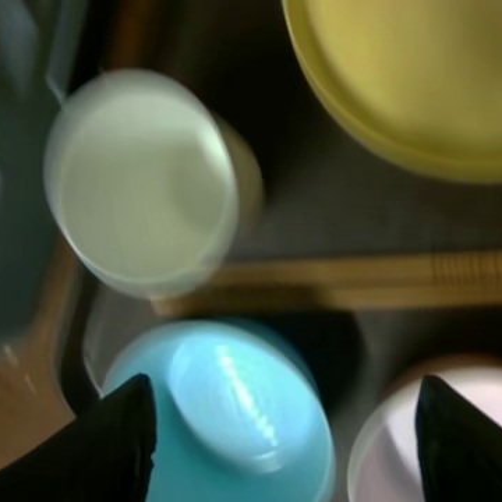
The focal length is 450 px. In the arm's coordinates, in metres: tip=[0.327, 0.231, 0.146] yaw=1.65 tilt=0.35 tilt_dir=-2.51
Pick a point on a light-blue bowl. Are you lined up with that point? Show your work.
Light-blue bowl: pixel (202, 472)
Spot straight below the gripper: (335, 278)
Error right in the picture ≈ -0.075 m
Error up in the picture ≈ -0.119 m
Picture right, in the arm's axes = (cos(yaw), sin(yaw)) = (cos(1.65), sin(1.65)) = (-0.079, 0.997)
Picture up, in the arm's axes = (-sin(yaw), cos(yaw)) = (-0.997, -0.079)
Move = error right × picture right + error up × picture up = -0.075 × (-0.079, 0.997) + (-0.119) × (-0.997, -0.079) = (0.125, -0.065) m
Goal = tip + move = (0.327, 0.231) + (0.125, -0.065) = (0.452, 0.166) m
Distance to move = √(0.125² + (-0.065)²) = 0.141 m
Lined up (within 0.02 m)? 0.141 ≥ 0.02, so no
